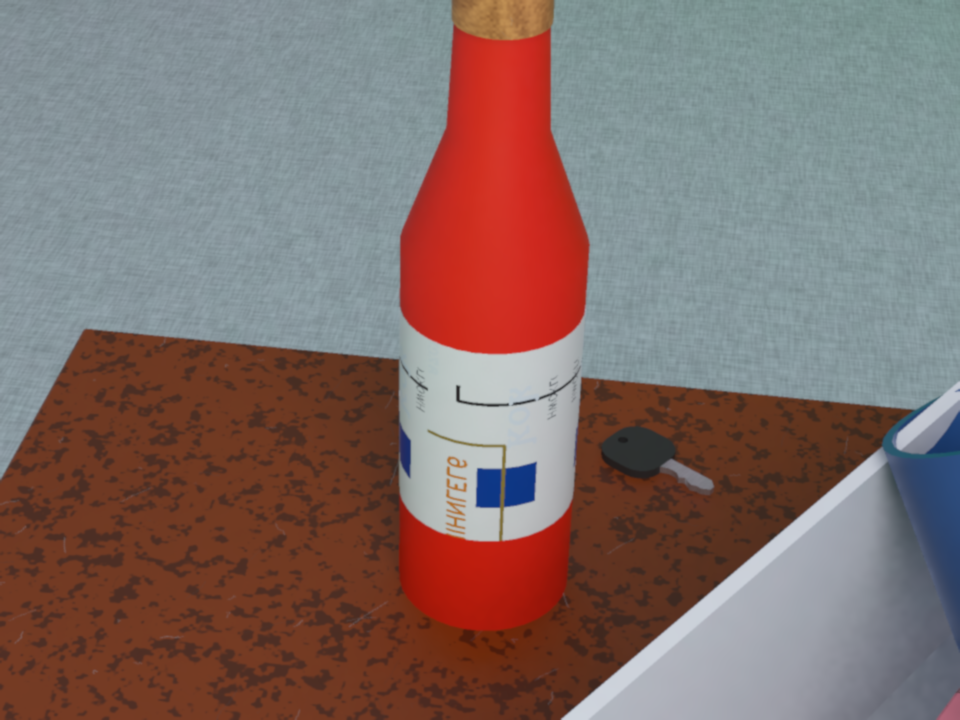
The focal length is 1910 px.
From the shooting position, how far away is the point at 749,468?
0.736 meters

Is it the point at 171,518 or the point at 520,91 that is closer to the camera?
the point at 520,91

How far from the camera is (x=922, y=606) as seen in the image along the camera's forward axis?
2.038 feet

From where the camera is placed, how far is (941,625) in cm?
64.5

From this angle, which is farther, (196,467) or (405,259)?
(196,467)

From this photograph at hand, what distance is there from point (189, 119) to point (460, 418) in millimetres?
2117

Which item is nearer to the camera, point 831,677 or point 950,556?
point 950,556

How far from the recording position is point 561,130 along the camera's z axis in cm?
265.8

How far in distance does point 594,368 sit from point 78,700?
1.582 m

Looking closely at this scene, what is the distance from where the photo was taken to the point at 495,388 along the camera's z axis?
0.600 meters

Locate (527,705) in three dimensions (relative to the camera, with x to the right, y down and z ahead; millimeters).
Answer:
(16, 113, 628)

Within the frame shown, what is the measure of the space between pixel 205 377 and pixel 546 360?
22.1cm

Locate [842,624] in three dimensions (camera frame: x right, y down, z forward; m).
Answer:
(0.108, 0.079, 0.569)

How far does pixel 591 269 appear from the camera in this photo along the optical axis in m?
2.358

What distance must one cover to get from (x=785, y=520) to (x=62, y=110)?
211.8cm

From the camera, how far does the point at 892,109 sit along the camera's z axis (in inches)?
107.77

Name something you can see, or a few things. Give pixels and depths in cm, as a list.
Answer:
- key [649, 458]: 73.4 cm

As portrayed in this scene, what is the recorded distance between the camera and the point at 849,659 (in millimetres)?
586
